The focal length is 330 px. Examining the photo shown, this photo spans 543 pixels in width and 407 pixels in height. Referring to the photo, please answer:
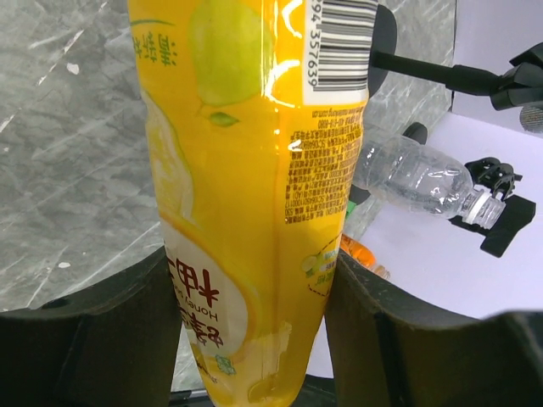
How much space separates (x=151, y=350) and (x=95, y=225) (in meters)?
0.19

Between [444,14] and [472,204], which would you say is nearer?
[472,204]

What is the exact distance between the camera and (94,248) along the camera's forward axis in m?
0.26

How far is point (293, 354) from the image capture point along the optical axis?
0.390 ft

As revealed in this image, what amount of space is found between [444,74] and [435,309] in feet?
1.09

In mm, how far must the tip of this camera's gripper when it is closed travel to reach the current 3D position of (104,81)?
153

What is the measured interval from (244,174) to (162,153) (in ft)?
0.07

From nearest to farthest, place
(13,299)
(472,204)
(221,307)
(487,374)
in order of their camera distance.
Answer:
(487,374) → (221,307) → (13,299) → (472,204)

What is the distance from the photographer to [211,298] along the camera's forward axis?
0.10 m

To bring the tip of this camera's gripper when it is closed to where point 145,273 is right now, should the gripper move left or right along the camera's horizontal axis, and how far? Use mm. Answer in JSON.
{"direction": "left", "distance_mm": 31}

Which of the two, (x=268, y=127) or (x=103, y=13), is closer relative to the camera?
(x=268, y=127)

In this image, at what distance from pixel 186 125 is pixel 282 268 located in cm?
4.6

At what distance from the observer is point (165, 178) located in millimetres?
87

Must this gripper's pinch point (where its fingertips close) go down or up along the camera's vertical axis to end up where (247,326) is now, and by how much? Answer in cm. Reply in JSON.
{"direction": "down", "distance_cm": 2.0}

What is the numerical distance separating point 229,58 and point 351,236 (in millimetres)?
610

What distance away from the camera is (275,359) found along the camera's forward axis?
11.6 centimetres

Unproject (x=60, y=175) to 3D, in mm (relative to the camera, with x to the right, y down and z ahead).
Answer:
(-139, -20, 218)

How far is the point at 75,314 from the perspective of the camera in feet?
0.21

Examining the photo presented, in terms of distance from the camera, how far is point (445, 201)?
0.29 metres

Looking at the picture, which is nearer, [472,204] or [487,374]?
[487,374]

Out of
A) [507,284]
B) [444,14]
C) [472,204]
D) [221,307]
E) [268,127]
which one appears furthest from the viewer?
[507,284]

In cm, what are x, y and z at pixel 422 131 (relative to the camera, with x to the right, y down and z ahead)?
(29.0, -14.0, 62.8)

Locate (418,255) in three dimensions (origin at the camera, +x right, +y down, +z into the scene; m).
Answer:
(0.298, 0.100, 0.664)

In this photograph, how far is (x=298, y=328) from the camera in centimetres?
11.2

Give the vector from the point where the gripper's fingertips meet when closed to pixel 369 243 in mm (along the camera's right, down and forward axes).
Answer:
(219, 64, 564)

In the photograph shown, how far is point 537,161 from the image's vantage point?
0.63m

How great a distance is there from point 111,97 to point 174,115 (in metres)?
0.17
